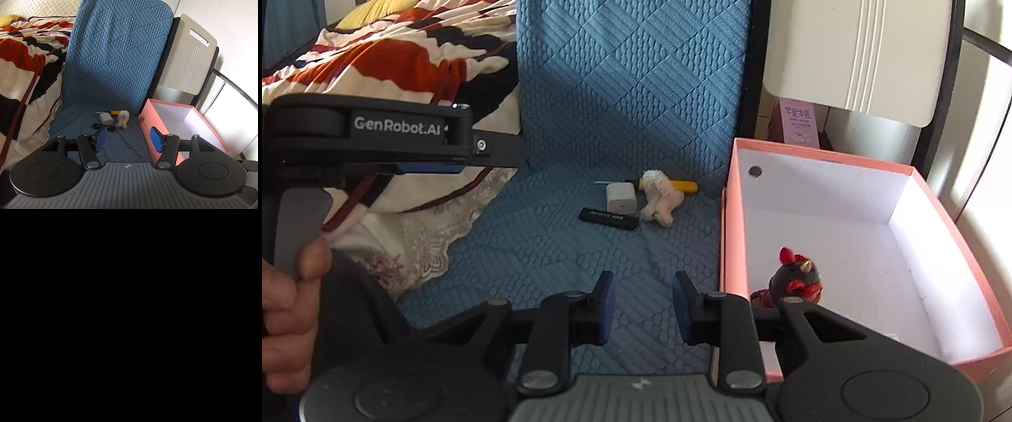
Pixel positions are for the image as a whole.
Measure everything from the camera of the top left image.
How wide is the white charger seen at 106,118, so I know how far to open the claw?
5.1 cm

